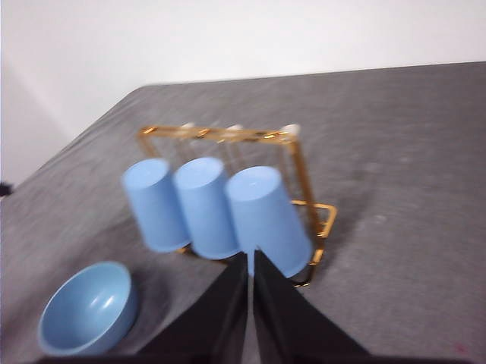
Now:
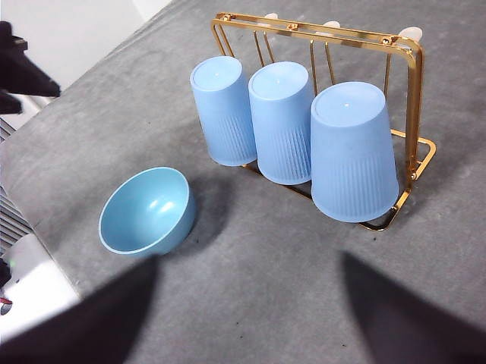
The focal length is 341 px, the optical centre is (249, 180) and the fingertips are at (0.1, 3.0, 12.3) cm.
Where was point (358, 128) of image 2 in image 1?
[264, 199]
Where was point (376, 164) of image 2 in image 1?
[285, 226]
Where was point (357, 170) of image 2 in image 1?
[271, 233]
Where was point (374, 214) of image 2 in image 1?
[295, 270]
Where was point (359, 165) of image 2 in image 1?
[272, 229]
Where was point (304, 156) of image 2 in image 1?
[231, 231]
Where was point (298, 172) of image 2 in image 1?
[228, 246]
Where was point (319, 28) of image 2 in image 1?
[224, 131]
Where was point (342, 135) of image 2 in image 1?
[253, 206]
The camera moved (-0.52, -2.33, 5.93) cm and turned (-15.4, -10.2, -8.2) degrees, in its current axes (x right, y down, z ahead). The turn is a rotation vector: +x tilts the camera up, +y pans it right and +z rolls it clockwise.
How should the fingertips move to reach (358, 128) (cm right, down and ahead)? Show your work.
Match in image 1: (264, 199)
Lens distortion: small
Corrected for the turn = (264, 199) rotated by (15.4, 10.2, 8.2) degrees = (331, 112)
Disparity in x = 331 - 358 = -27 px
Pixels from centre = 331 - 249 = 82 px
Depth = (focal length × move right - pixels from centre × move ahead) / disparity = (341 × (-0.52) - 82 × 5.93) / (-27) = (-177.32 - 486.26) / (-27) = -663.58 / (-27) = 24.6 cm
Right of the camera = (x - centre x) × depth / focal length = (358 - 249) × 24.6 / 341 = 7.9 cm
Down from the camera = (y - centre y) × depth / focal length = (128 - 180) × 24.6 / 341 = -3.8 cm
Offset = (right, down, depth) - fingertips = (7.9, -3.8, 24.6) - (0.1, 3.0, 12.3) = (7.8, -6.8, 12.3) cm
If I closed now, would that point be between the fingertips? no
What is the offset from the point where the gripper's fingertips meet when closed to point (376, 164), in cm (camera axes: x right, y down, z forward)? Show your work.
Match in image 1: (285, 226)
Lens distortion: small
Corrected for the turn = (285, 226) rotated by (15.4, 10.2, 8.2) degrees = (348, 143)
Disparity in x = 348 - 376 = -28 px
Pixels from centre = 348 - 249 = 99 px
Depth = (focal length × move right - pixels from centre × move ahead) / disparity = (341 × (-0.52) - 99 × 5.93) / (-28) = (-177.32 - 587.07) / (-28) = -764.39 / (-28) = 27.3 cm
Right of the camera = (x - centre x) × depth / focal length = (376 - 249) × 27.3 / 341 = 10.2 cm
Down from the camera = (y - centre y) × depth / focal length = (164 - 180) × 27.3 / 341 = -1.3 cm
Offset = (right, down, depth) - fingertips = (10.2, -1.3, 27.3) - (0.1, 3.0, 12.3) = (10.1, -4.3, 15.0) cm
If I closed now, would that point be between the fingertips? no
